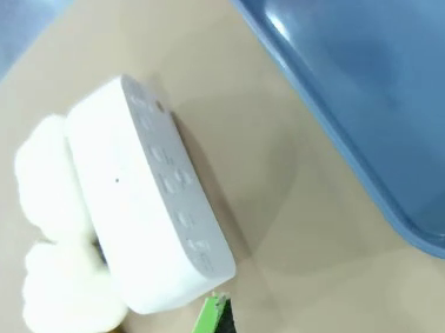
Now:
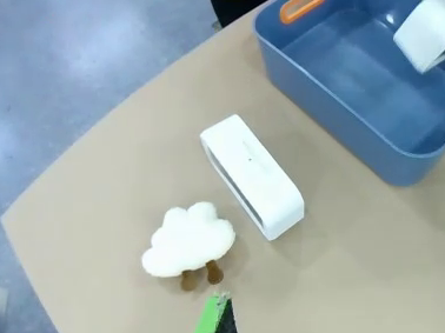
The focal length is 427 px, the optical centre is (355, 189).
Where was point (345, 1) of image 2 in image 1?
out of view
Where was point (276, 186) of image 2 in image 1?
[151, 246]
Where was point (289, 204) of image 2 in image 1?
[174, 283]
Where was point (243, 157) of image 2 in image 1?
[110, 172]
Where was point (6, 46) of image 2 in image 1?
out of view
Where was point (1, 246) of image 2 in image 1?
hidden
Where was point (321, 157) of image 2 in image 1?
[295, 151]
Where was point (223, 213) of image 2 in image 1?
hidden
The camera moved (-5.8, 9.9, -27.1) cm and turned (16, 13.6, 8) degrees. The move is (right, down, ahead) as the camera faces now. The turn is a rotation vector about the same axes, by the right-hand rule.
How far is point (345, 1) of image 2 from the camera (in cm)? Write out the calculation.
Same point in image 1: out of view, so can't triangulate
Depth ≈ 59.2 cm
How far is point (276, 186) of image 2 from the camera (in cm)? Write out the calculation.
Same point in image 1: (151, 246)
Lens distortion: too large to triangulate
Depth ≈ 42.4 cm
